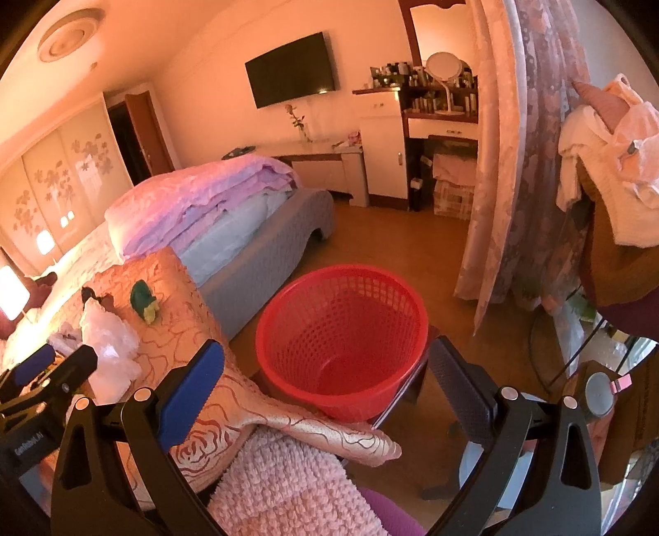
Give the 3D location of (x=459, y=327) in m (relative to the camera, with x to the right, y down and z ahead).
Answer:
(0.477, 0.204, 0.817)

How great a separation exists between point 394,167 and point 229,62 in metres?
2.17

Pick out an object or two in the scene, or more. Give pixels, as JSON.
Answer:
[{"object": "red mesh basket", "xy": [342, 338]}]

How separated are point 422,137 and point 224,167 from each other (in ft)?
3.37

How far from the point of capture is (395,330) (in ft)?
1.14

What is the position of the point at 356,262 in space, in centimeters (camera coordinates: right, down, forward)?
(14.3, -4.5, 124.1)

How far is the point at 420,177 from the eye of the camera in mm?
1471

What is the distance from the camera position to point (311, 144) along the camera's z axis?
1.94 metres

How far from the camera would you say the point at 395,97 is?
1091 millimetres

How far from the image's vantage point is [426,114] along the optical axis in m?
1.07

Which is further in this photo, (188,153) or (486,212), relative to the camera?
(188,153)

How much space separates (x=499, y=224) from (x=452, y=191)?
90.6 centimetres

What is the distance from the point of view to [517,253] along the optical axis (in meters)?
0.67

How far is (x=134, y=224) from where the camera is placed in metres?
0.74

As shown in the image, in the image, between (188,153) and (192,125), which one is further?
(188,153)

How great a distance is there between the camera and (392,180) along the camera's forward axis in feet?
4.81

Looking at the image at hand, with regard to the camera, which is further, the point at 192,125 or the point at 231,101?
the point at 192,125

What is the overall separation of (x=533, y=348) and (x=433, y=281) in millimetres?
527
